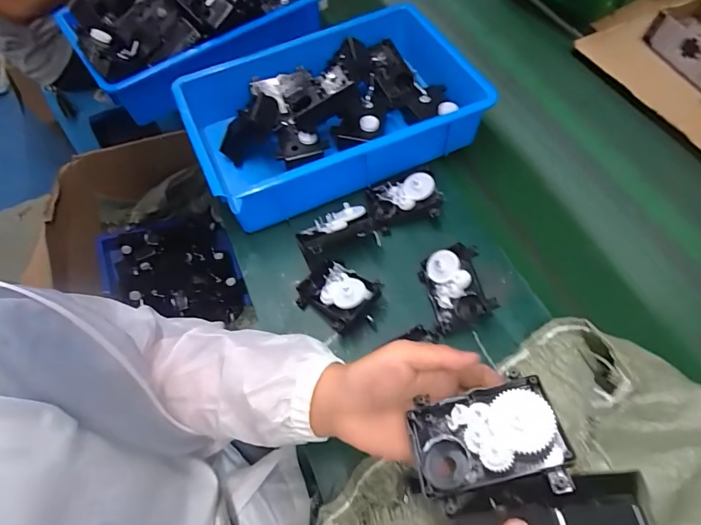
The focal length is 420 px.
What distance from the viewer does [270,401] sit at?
1.099 feet

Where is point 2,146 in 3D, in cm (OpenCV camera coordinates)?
(-167.8, -56.0, 200.9)

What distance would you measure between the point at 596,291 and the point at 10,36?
130.3 cm

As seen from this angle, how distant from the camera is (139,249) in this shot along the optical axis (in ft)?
3.97

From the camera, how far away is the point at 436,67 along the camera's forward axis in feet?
2.17

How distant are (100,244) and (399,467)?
1136mm

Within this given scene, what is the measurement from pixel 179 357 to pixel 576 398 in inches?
16.80

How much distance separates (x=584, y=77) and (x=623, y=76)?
6.1cm

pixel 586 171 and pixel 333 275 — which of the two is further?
pixel 586 171

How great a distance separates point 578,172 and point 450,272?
0.33 meters

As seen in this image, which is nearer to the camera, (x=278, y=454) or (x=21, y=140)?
(x=278, y=454)

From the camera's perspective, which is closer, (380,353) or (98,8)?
(380,353)

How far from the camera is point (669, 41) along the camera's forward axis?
0.70 m

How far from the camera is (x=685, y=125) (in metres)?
0.67

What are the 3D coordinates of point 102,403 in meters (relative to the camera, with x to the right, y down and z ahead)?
(-0.185, 0.105, 0.310)

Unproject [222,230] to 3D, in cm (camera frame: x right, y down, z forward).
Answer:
(-41.4, -10.3, 134.1)

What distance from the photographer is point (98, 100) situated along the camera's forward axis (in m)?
1.17

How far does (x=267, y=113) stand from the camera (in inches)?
25.16

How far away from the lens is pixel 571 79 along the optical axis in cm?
74.5

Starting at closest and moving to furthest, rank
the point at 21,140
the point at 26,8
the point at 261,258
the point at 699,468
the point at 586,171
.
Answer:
the point at 699,468 → the point at 261,258 → the point at 586,171 → the point at 26,8 → the point at 21,140

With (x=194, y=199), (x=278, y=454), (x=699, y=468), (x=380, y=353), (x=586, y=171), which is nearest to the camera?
(x=380, y=353)

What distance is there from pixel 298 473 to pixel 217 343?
247 millimetres

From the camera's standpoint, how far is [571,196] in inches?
25.92
